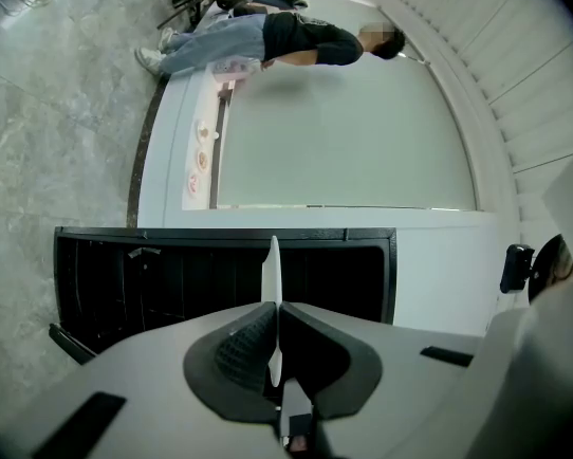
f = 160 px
For the log: distance between the point at x=318, y=172 and the point at x=343, y=217 (cm)?
35.2 cm
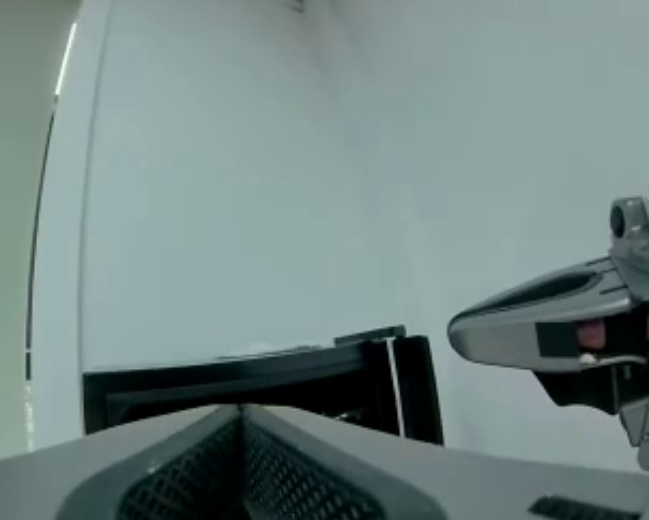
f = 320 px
For the log: distance between the point at x=209, y=151 and the point at x=7, y=108 (cm)?
72.0 cm
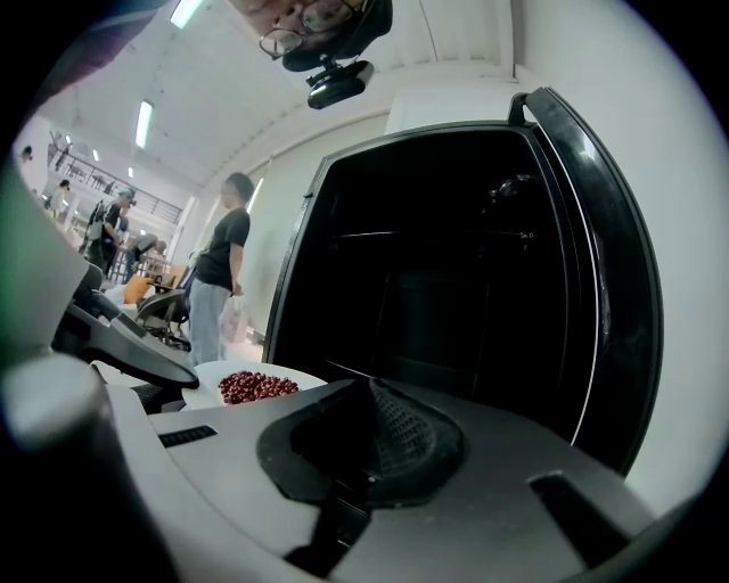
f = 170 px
For the log: distance between the point at x=273, y=204 and the point at x=324, y=200 (cm)?
161.2 cm
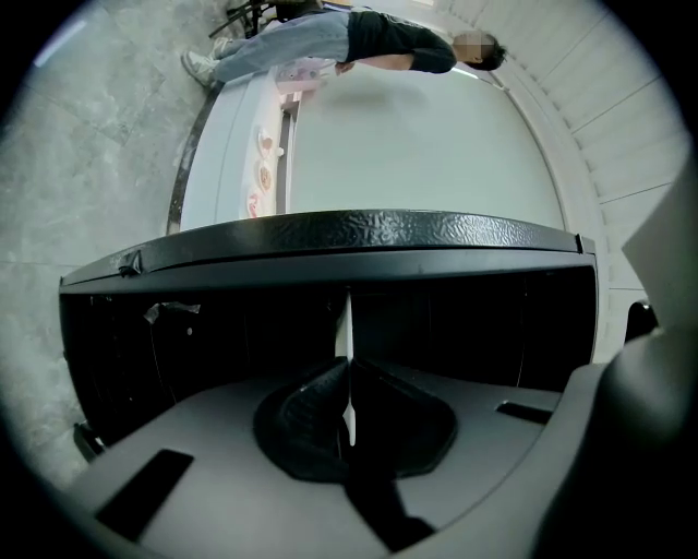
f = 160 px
For the log: distance between the point at x=408, y=201 and the point at x=433, y=206 (cm)?
14.4 cm
